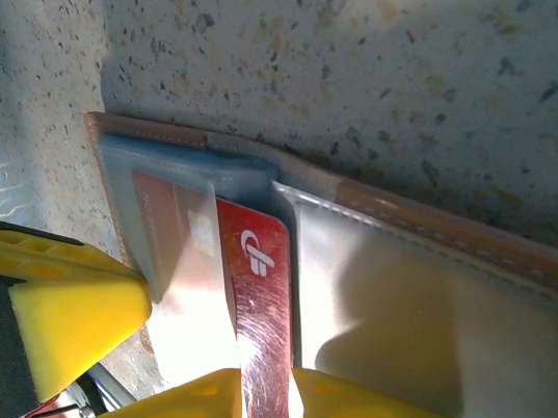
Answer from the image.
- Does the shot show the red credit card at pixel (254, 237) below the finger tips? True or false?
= false
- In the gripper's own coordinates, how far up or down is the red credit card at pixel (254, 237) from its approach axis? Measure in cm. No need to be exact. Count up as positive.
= 3
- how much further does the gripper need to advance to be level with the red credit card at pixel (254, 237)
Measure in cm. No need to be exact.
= 1
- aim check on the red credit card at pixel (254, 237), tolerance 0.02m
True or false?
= false
